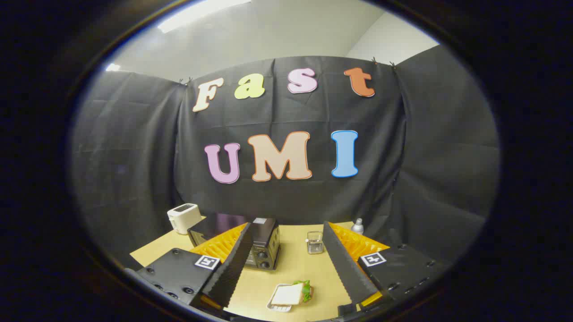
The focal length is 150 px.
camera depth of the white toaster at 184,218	66 centimetres
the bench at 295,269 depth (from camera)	48 centimetres
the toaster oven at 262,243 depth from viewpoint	42 centimetres
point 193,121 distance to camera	93 centimetres
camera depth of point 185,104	90 centimetres
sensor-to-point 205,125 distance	92 centimetres
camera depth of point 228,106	88 centimetres
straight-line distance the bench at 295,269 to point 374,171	75 centimetres
